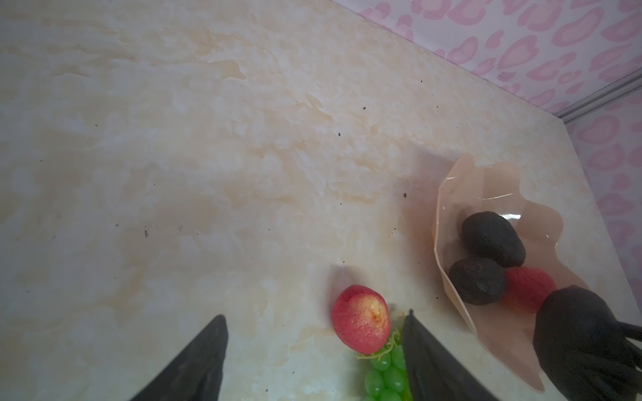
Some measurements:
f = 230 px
If the red fruit seen at <359, 309> and the avocado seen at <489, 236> swapped places, which way would the avocado have to move across the image, left or right? -> left
After a left-right flip of the picture, where would the avocado sit relative to the red fruit seen at <359, 309>: left or right? -> left
If arms enter from the left and right edges of the photo and the nearer arm always does the grasp, should the right arm take the fruit bowl seen at <475, 188>? -> yes
